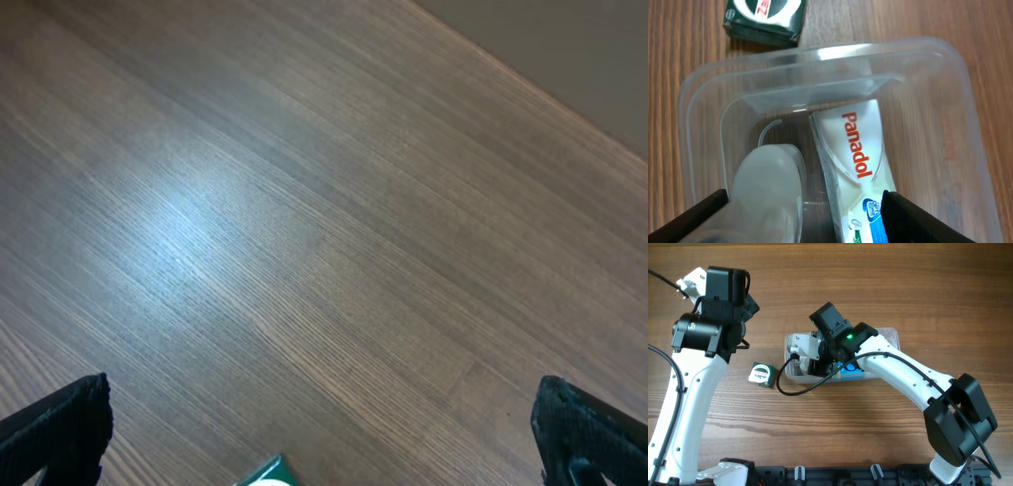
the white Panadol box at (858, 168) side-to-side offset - Right by 3 centimetres.
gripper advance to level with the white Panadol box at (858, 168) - 6 centimetres.
